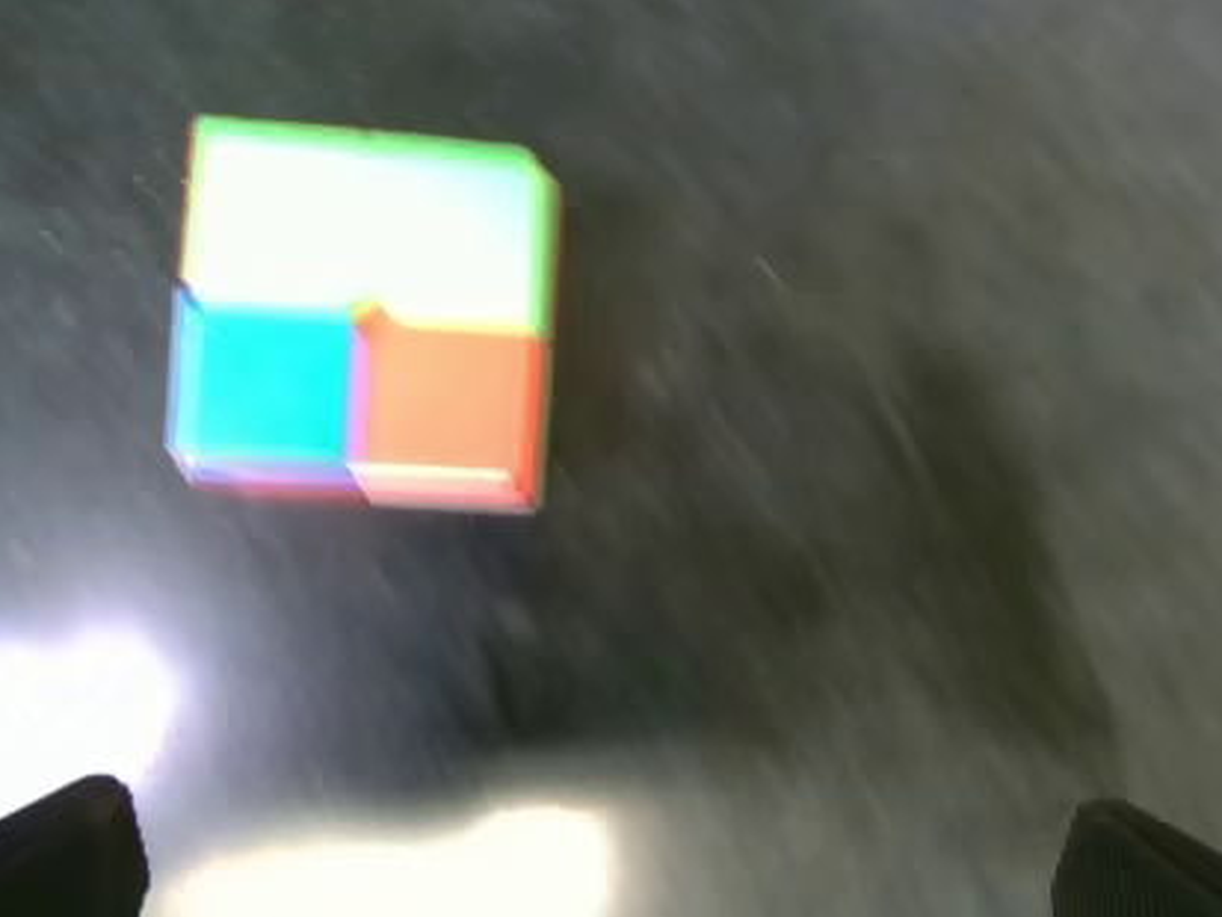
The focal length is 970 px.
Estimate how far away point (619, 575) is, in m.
0.192
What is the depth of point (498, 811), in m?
0.187
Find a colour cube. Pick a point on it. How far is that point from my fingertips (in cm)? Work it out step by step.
Where the fingertips would meet: at (604, 810), depth ≈ 9.9 cm
Colour cube: at (365, 264), depth ≈ 13.8 cm
Ahead = object depth − fingertip depth = 13.8 − 9.9 = 3.9 cm
Right of the fingertips ≈ -3.4 cm
Down from the fingertips ≈ -6.6 cm
Straight-line distance = √(ahead² + right² + down²) = √(3.9² + (-3.4)² + (-6.6)²) = 8.4 cm
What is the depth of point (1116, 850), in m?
0.089
